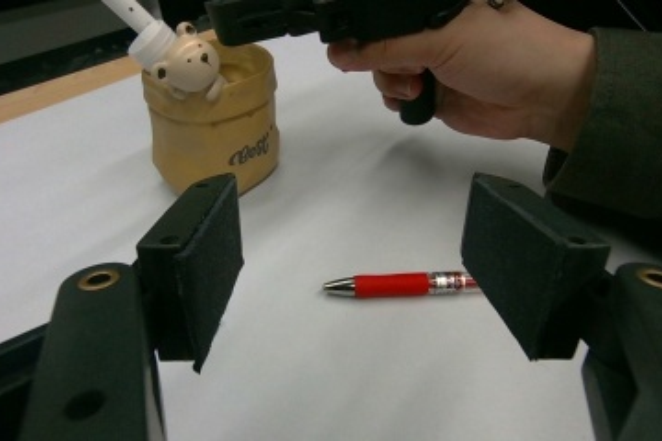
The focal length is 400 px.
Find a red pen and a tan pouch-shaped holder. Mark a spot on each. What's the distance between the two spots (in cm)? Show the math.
Red pen: at (444, 282), depth ~ 20.9 cm
Tan pouch-shaped holder: at (216, 138), depth ~ 22.8 cm
Difference in the image plane ~ 14.8 cm
Depth difference = 22.8 - 20.9 = 1.9 cm
Straight-line distance = sqrt(difference in the image plane**2 + depth difference**2) = sqrt(14.8**2 + 1.9**2) = 14.9 cm
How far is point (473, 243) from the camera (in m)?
0.106
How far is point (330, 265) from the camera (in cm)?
22.7
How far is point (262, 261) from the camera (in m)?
0.228
